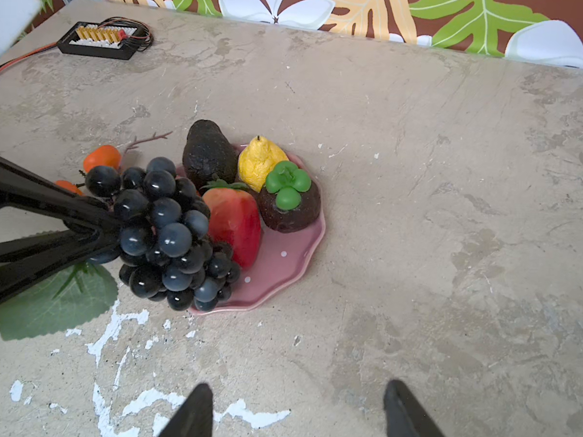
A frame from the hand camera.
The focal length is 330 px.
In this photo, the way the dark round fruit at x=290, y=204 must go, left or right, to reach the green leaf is left.
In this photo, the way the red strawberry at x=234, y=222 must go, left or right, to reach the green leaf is left.
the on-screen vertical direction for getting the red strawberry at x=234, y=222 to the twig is up
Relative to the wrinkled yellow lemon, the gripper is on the right.
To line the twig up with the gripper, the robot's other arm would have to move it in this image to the right.
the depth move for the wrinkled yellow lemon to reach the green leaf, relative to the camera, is closer
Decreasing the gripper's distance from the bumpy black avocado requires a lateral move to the left.
